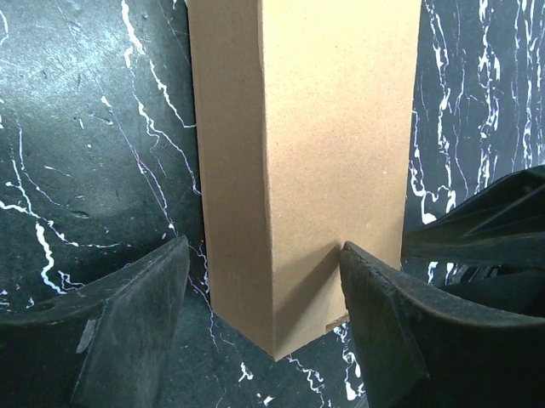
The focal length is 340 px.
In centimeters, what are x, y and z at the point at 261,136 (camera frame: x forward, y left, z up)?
(11.5, 0.2, 2.4)

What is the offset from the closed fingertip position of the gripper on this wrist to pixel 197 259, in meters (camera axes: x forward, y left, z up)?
(0.017, 0.032, -0.008)

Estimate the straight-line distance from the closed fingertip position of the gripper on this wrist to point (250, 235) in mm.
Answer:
20

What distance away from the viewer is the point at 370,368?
10.5 cm

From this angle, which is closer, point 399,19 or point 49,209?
point 49,209

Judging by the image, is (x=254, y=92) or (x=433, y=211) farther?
(x=433, y=211)

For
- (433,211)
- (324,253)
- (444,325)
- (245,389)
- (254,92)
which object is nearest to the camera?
(444,325)

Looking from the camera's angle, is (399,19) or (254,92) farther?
(399,19)

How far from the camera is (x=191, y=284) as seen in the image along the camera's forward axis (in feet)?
0.545

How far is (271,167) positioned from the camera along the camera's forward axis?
0.385 ft

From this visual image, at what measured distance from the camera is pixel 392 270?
105 mm

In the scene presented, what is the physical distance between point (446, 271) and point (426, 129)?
0.168 metres

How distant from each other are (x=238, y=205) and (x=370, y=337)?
0.068 metres

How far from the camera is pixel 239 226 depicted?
137mm

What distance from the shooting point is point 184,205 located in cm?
15.6

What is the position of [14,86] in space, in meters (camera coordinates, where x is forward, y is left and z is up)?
(0.111, 0.085, 0.040)

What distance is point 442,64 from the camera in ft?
0.910

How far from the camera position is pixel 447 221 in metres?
0.189

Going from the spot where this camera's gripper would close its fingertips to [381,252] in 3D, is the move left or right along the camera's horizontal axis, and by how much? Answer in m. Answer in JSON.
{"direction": "right", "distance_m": 0.060}

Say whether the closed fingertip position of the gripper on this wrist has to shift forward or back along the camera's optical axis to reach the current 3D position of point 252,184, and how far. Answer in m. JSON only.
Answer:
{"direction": "back", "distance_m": 0.025}

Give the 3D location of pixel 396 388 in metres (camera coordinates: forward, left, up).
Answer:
(0.085, -0.033, -0.047)

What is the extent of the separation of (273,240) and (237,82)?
2.34 inches

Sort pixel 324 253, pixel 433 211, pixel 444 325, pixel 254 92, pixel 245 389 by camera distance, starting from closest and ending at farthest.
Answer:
pixel 444 325 → pixel 254 92 → pixel 324 253 → pixel 245 389 → pixel 433 211

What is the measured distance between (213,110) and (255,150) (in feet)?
0.102

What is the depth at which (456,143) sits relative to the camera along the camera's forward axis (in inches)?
12.50

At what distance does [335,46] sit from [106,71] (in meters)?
0.088

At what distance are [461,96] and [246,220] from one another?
0.281 metres
